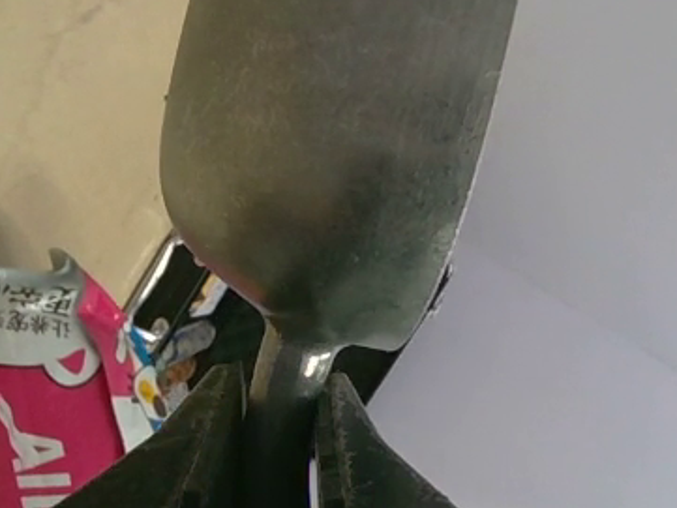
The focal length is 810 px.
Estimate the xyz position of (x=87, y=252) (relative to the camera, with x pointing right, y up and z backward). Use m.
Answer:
(-0.171, 0.001, -0.545)

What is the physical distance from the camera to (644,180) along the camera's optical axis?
73.6cm

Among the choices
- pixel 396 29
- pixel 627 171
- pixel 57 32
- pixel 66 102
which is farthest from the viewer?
pixel 627 171

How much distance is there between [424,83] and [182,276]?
2.108ft

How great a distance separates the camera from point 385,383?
1039 millimetres

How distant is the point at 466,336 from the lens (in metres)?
1.064

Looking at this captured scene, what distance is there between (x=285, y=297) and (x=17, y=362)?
286 millimetres

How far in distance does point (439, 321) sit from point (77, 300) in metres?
0.732

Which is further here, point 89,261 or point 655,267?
point 655,267

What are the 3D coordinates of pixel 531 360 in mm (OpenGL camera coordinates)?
(253, -140, -1065)

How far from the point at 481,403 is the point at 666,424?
0.812 feet

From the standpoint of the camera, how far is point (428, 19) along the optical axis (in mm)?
106

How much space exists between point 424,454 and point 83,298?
2.350ft

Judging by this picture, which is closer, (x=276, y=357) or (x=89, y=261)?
(x=276, y=357)

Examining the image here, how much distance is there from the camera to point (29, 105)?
1.226ft

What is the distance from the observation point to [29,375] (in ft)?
1.188

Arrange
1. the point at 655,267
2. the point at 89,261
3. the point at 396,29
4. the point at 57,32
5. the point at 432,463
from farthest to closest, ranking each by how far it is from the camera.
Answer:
the point at 432,463 → the point at 655,267 → the point at 89,261 → the point at 57,32 → the point at 396,29

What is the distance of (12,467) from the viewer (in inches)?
13.99

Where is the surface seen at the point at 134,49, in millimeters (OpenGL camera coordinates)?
(-112, 111, -436)

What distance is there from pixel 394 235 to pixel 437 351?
96.0 centimetres

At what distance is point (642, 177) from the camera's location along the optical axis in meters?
0.734

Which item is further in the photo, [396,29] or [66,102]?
[66,102]

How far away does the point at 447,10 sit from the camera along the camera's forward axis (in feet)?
0.349
